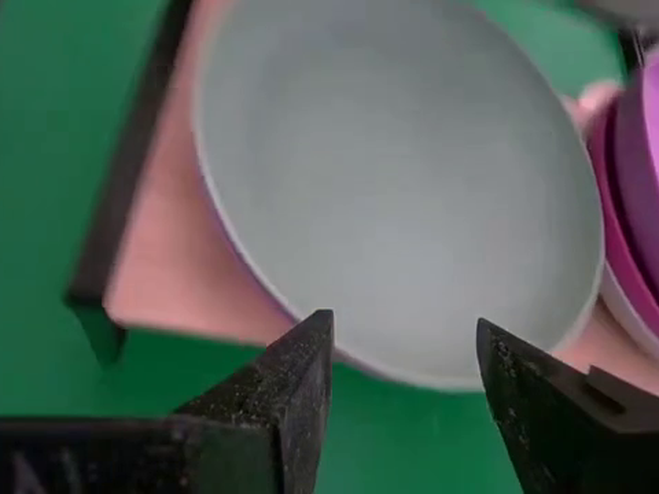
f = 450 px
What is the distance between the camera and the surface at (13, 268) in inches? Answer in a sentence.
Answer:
As far as I can tell, the surface at (13, 268) is 11.1 inches from the camera.
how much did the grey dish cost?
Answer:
The photo doesn't show what it cost.
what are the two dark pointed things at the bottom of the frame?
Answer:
The gripper's fingers
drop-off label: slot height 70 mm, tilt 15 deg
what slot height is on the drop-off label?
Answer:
The label gives a slot height of 70 mm.
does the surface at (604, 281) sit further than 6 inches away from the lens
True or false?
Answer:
true
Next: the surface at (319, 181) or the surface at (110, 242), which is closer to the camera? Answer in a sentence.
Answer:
Looking at the surface at (319, 181) and the surface at (110, 242), what sits nearer the lens is the surface at (110, 242).
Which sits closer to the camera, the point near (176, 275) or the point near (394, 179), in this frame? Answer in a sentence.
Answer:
Depth-wise, of the point near (176, 275) and the point near (394, 179), the nearer is the point near (176, 275).
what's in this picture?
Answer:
A round grey dish is tilted between two dark gripper fingers, with a pale pink surface, a green background and some pink and purple dishes at the right edge.
